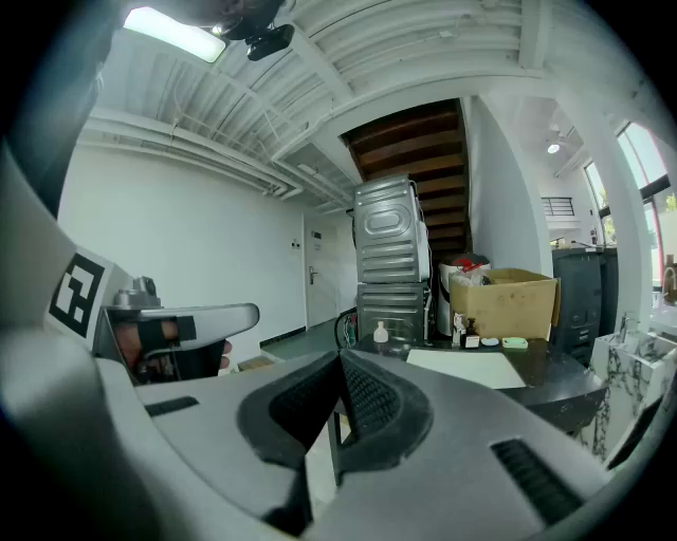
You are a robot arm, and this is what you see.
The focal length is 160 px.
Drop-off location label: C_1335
Which is the more faraway one, pixel x=303, y=282 or the bottle at x=380, y=336? Answer in a sentence.

Pixel x=303, y=282 is farther.

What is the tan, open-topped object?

It is a cardboard box.

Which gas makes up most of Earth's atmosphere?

Nitrogen

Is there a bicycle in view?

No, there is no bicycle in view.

Quick one: depth of pixel x=346, y=305? Answer in a sentence.

That's 3.74 m.

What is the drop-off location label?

The drop-off location label is C_1335.

Depth to pixel x=206, y=216, please. Tell me briefly.

Maybe 1.47 m.

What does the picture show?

A fisheye view past gripper jaws shows a white-walled room with a dark table, a cardboard box, stacked silver cases and a wooden staircase.

